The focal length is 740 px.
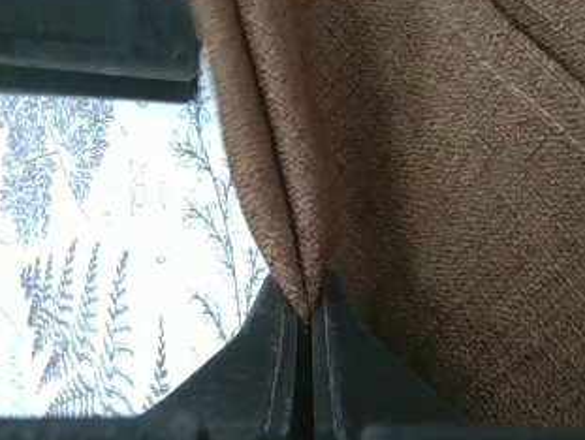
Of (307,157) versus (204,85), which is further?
(204,85)

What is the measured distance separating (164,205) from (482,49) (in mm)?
121

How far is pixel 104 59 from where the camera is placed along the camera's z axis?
0.399 feet

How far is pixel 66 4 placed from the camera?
11.9 cm

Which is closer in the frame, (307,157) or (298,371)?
(298,371)

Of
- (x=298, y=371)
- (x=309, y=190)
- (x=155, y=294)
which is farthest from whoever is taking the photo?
(x=155, y=294)

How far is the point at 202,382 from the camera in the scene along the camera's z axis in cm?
9.0

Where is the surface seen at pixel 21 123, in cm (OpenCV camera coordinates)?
(-11.4, -4.1, 31.4)

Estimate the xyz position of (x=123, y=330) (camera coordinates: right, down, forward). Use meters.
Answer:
(-0.055, 0.036, 0.244)

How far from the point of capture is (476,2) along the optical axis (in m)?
0.137

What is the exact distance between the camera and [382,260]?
15.1 centimetres

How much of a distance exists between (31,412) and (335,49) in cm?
21.2

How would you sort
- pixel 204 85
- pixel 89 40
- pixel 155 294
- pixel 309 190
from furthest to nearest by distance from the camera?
pixel 155 294 > pixel 204 85 > pixel 309 190 > pixel 89 40

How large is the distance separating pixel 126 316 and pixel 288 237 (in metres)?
0.118

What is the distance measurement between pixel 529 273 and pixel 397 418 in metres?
0.059

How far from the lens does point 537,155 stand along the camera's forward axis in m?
0.127

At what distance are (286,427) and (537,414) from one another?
6.8cm

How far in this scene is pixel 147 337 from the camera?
23.2cm

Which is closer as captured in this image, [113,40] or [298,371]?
[298,371]

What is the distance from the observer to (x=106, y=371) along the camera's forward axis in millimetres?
251

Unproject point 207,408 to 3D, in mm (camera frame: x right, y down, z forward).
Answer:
(-9, 20, 81)

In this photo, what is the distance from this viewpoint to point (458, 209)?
14.0cm

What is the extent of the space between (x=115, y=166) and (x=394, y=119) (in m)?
0.129
